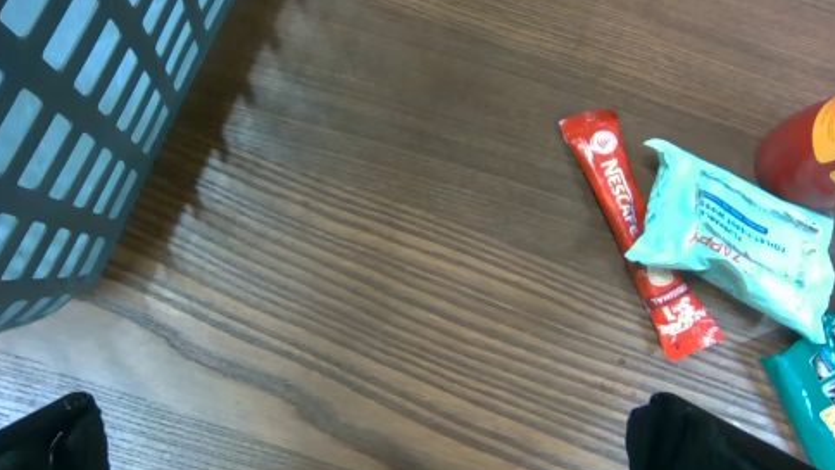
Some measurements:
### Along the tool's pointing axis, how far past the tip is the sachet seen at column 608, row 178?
Roughly 0.234 m.

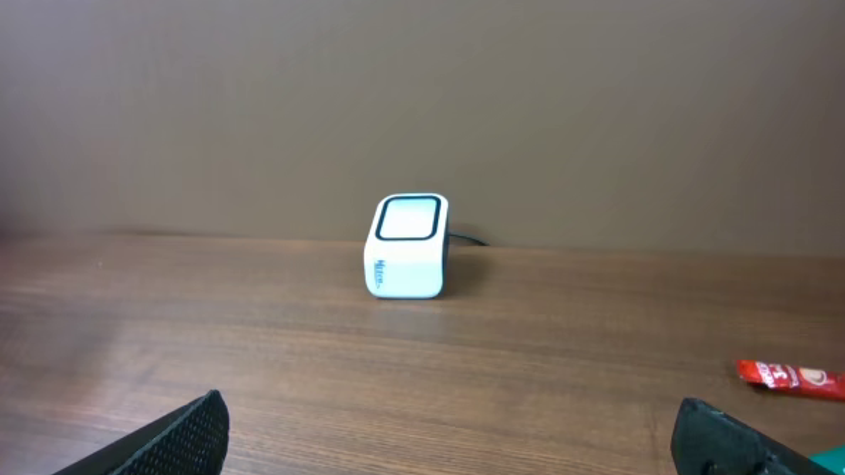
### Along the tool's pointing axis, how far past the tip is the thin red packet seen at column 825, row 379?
Roughly 0.212 m.

